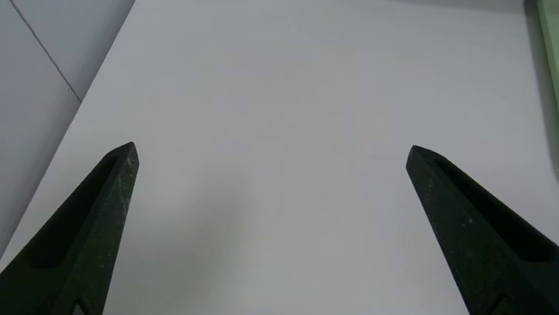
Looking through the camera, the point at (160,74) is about 35.0cm away.
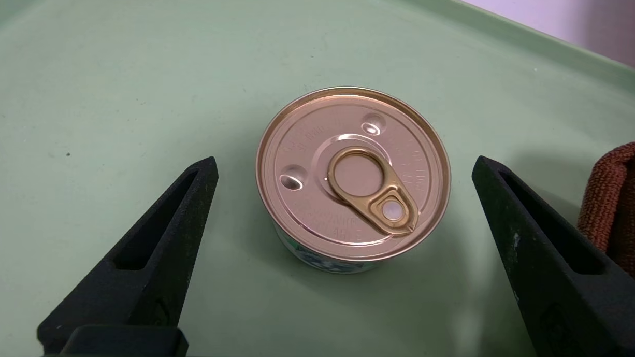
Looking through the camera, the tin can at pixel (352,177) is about 11.6cm away.
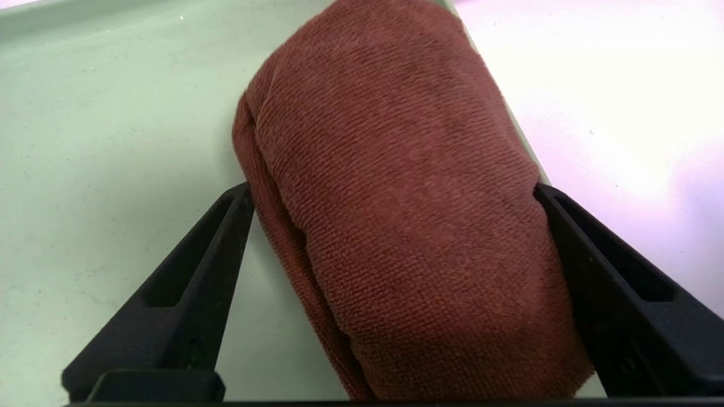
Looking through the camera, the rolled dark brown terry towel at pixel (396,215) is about 8.7cm away.
